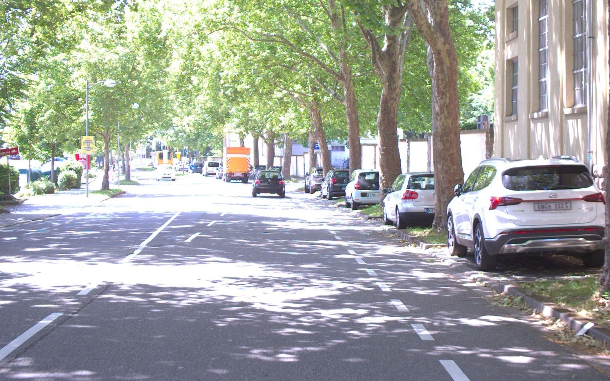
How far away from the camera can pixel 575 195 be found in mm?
15619

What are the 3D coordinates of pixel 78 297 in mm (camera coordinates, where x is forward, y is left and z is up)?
(12379, 2549, -1250)

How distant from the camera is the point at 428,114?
50609 millimetres

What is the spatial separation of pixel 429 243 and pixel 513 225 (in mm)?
6035

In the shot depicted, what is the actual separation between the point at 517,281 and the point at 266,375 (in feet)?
25.2

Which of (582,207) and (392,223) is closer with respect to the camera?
(582,207)

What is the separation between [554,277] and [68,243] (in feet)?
33.3

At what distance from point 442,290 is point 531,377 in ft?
18.6

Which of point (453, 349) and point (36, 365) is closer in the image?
point (36, 365)

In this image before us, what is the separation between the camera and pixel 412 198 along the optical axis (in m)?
26.6

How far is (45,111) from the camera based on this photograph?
56974 millimetres

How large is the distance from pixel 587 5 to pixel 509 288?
44.7 feet

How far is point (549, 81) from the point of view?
29.1 m

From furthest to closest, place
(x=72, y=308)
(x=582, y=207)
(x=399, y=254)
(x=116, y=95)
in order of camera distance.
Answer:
1. (x=116, y=95)
2. (x=399, y=254)
3. (x=582, y=207)
4. (x=72, y=308)

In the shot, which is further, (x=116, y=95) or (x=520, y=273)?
(x=116, y=95)

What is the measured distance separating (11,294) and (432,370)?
6406 millimetres

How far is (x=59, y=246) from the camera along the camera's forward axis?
20.3 metres

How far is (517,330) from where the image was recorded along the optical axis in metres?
10.5

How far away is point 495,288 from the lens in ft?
47.0

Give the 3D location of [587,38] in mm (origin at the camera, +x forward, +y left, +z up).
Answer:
(25375, -6639, 3424)

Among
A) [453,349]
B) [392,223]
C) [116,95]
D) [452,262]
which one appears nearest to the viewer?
[453,349]

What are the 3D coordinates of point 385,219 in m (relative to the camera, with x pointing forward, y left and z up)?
(31.34, -2.38, -0.95)

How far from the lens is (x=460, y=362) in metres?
8.66
